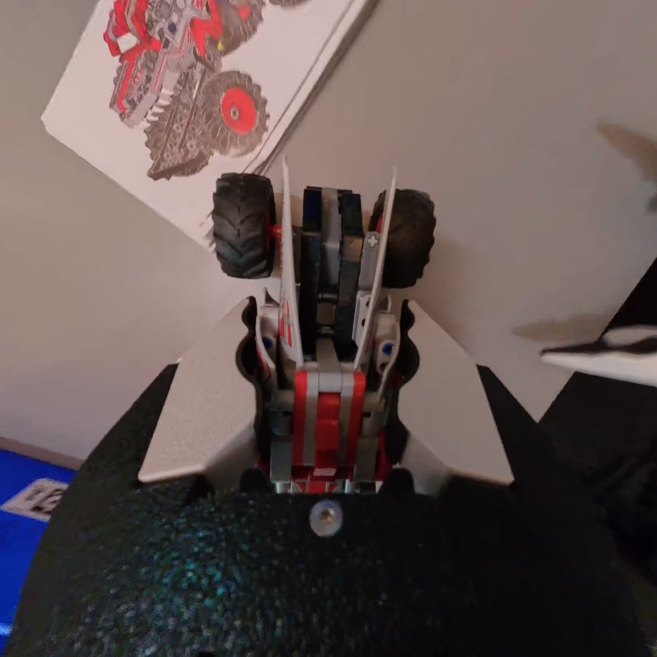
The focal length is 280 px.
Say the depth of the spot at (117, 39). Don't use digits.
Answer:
One hundred sixty-six millimetres.
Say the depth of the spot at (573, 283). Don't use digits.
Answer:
Two hundred seven millimetres.
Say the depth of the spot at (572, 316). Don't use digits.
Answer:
Two hundred thirteen millimetres.
